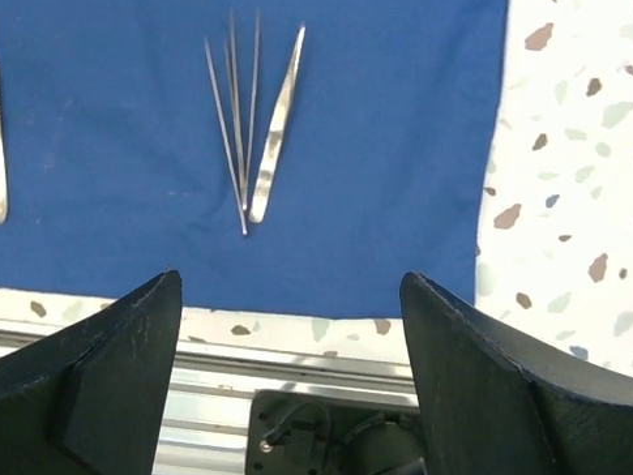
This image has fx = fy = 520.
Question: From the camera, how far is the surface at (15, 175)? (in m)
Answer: 0.340 m.

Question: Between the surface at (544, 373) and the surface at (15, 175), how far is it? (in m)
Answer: 0.362 m.

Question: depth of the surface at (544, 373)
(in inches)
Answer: 3.1 in.

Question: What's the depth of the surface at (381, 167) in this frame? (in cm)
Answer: 34.6 cm.

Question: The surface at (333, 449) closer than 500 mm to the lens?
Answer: Yes.

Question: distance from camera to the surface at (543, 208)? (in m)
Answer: 0.357 m.

